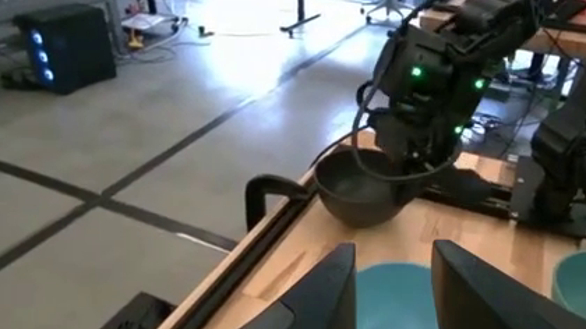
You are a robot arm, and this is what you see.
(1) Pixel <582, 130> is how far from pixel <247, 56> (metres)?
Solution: 3.73 m
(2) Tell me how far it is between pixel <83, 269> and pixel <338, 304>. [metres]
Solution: 2.02 m
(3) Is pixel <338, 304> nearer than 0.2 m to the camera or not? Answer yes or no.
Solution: yes
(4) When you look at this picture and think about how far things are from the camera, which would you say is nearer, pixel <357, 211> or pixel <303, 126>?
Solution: pixel <357, 211>
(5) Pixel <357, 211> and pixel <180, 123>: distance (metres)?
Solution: 2.50 m
